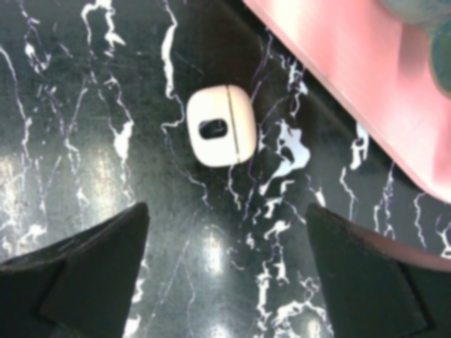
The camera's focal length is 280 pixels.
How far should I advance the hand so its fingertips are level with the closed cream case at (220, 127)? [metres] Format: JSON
{"value_m": 0.056}
